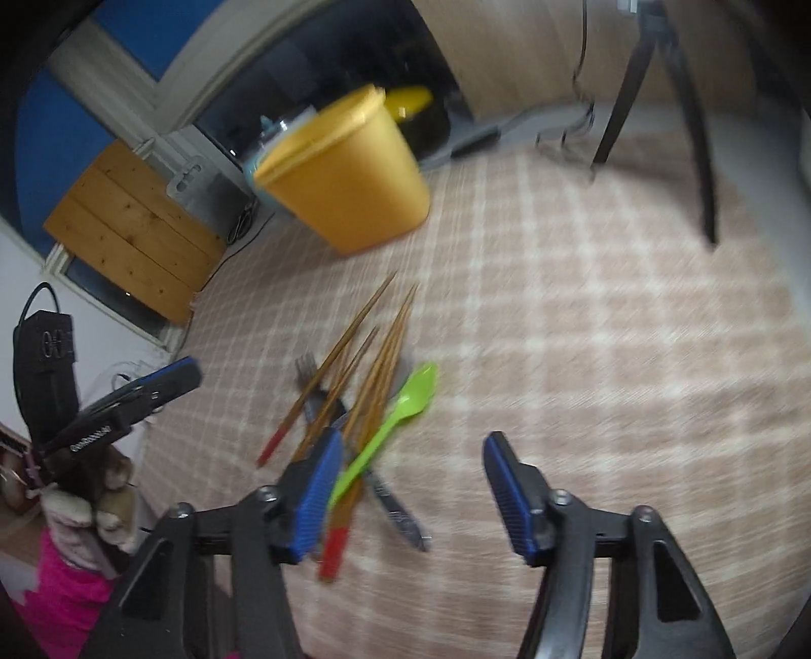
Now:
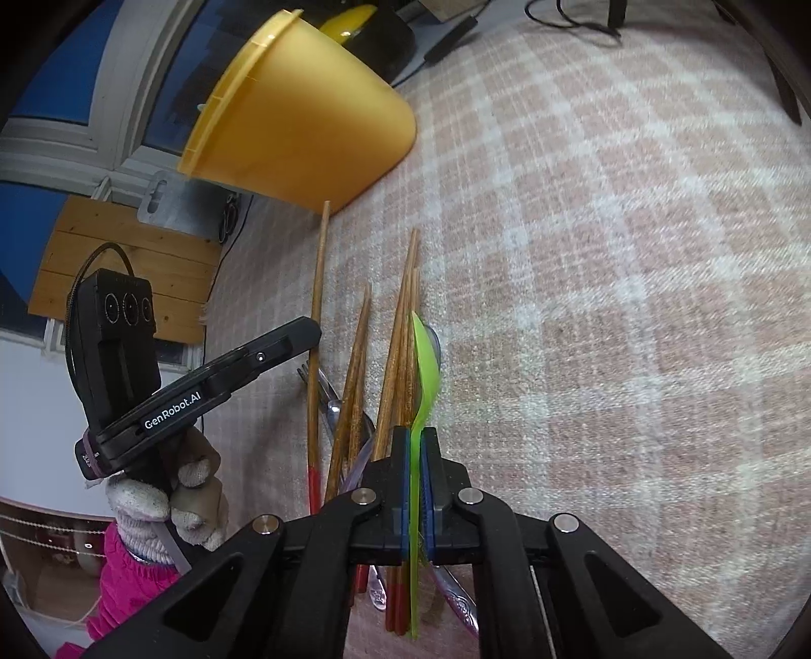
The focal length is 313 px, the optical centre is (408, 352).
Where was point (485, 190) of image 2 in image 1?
[462, 268]
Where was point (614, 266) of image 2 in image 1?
[528, 328]
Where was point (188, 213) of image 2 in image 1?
[208, 205]
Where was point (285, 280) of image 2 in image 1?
[292, 293]
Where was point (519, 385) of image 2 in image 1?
[455, 390]
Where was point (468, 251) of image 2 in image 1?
[441, 305]
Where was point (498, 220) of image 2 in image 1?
[465, 289]
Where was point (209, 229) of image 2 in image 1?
[221, 227]
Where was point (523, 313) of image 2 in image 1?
[466, 347]
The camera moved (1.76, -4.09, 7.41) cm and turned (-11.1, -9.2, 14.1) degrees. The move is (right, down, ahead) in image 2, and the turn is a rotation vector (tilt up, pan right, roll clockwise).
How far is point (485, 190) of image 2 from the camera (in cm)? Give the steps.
In image 1: (462, 268)
Lens distortion: too large to triangulate
Depth by eye ≈ 15.2 cm
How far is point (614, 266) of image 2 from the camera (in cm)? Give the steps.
In image 1: (528, 328)
Lens distortion: too large to triangulate
Depth by eye ≈ 10.5 cm
